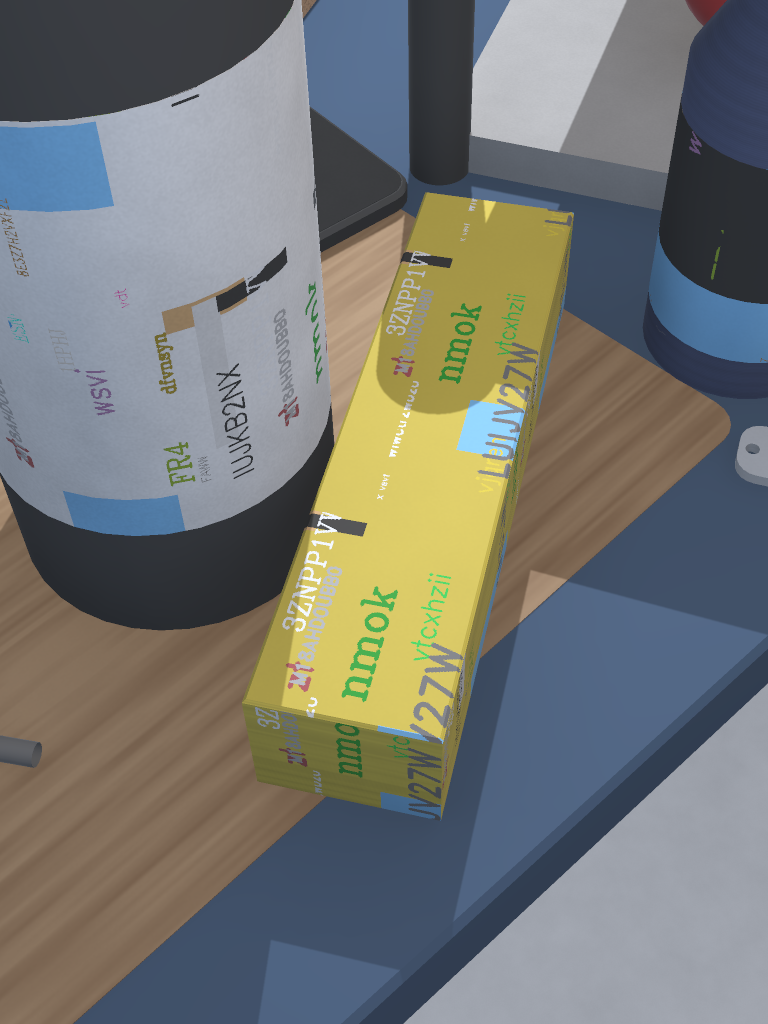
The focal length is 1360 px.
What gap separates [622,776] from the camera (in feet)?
1.066

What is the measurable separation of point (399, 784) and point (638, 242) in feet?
0.721

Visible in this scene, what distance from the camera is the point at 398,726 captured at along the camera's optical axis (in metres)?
0.290

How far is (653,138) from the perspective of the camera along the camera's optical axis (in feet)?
1.496

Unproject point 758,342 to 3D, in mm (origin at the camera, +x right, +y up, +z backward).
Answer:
(105, 48, -382)

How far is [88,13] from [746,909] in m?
1.083

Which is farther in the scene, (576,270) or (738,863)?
(738,863)

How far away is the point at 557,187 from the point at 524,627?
0.181 m

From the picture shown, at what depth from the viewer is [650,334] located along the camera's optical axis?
409 mm

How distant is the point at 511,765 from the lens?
0.326 metres

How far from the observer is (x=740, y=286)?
0.368 metres

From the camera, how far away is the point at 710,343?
0.387m

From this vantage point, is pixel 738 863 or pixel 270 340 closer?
pixel 270 340

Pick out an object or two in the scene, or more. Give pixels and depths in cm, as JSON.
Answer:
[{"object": "box", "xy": [413, 515], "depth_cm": 32.7}]

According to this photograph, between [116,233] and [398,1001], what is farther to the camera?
[398,1001]

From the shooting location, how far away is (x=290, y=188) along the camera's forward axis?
0.276 m

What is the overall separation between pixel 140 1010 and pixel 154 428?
0.411 feet

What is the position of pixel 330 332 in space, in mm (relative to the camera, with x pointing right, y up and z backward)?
(-17, 56, -422)
